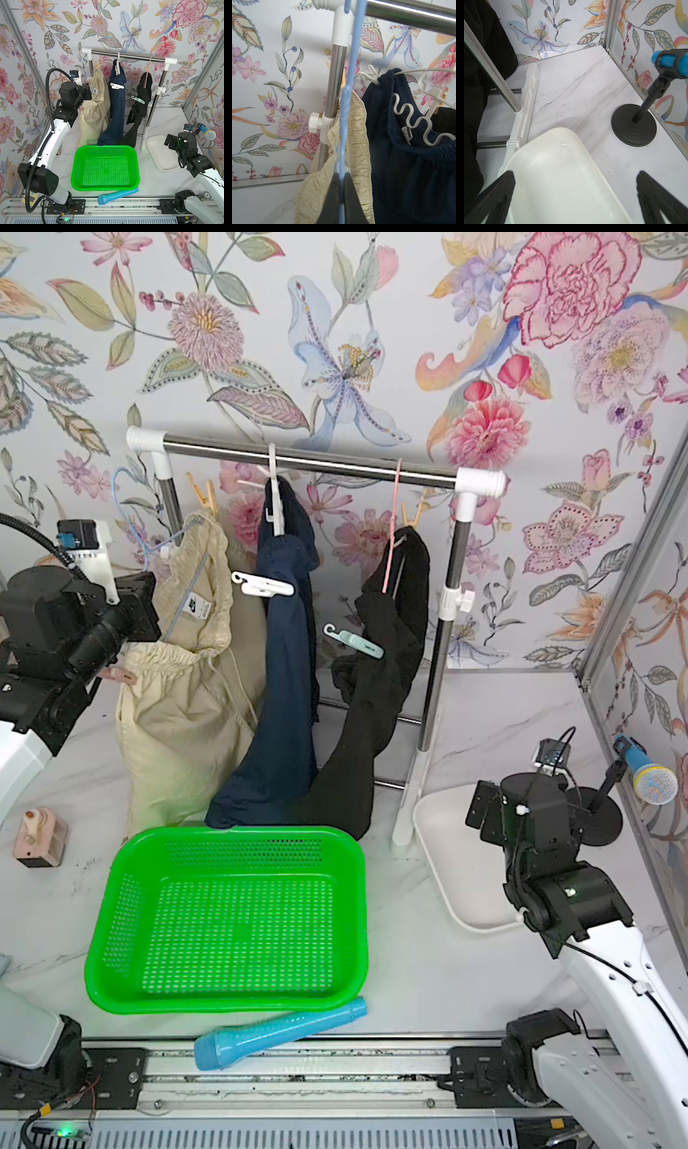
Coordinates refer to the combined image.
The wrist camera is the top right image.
hand lateral shift for the white tray at (554, 155)	Left: 5.1 centimeters.
gripper advance to level with the white tray at (554, 155)	16.6 centimeters.
